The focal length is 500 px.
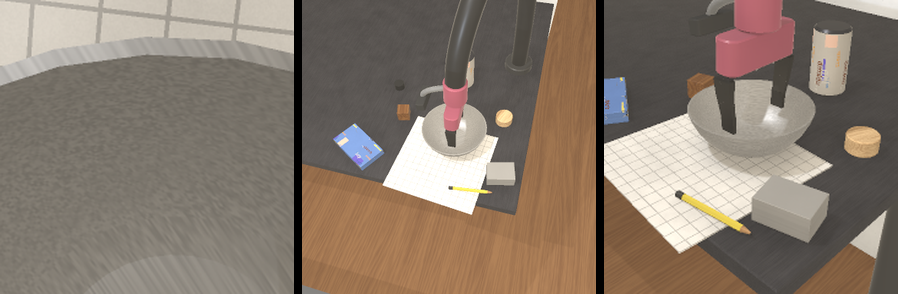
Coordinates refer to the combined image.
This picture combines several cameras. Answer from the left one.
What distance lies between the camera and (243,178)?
130mm

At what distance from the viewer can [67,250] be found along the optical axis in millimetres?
146

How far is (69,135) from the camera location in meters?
0.116

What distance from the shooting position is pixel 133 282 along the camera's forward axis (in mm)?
149
